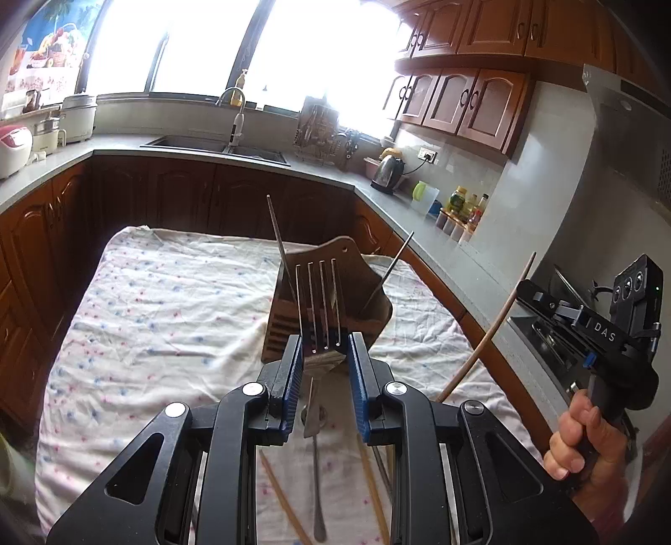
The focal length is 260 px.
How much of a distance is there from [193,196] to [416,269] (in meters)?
1.073

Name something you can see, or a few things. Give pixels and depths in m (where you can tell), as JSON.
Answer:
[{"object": "metal fork", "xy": [320, 302]}, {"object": "kettle", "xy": [387, 172], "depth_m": 1.393}, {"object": "grey counter", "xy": [419, 214]}, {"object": "wooden utensil holder", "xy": [373, 302], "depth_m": 0.354}, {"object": "flowered cloth", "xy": [167, 318], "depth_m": 0.347}, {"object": "metal utensil handle", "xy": [317, 481], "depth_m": 0.228}]

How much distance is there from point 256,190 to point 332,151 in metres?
0.650

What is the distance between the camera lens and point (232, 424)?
63mm

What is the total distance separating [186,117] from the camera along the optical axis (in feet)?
4.282

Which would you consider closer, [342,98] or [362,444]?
[362,444]

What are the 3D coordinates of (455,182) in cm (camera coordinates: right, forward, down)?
(79.6, 133.6, -55.5)

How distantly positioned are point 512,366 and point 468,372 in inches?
5.71

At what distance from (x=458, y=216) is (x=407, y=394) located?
134.7 centimetres

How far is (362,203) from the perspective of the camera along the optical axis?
4.078 feet

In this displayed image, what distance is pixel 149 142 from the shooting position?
3.460 ft

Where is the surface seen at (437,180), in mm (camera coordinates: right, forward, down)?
(737, 1477, -608)

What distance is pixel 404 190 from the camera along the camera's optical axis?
1.726 metres

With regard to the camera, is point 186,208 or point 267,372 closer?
point 267,372

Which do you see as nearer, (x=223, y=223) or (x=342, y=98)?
(x=223, y=223)

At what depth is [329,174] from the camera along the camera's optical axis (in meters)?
1.375

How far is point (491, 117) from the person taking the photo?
79.0 centimetres

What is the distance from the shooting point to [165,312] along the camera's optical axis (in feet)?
1.161
